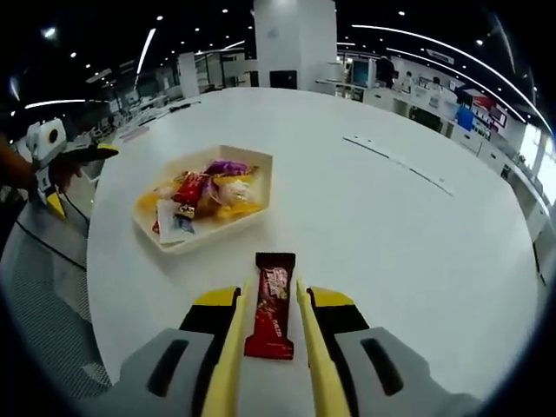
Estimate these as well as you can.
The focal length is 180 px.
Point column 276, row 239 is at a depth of 19.9 centimeters.
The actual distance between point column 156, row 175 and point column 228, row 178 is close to 20.5 centimeters.
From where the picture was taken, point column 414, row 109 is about 201.7 centimeters away.
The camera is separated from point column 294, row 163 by 31.3 centimeters.
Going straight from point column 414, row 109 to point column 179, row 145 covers 333.3 centimeters.
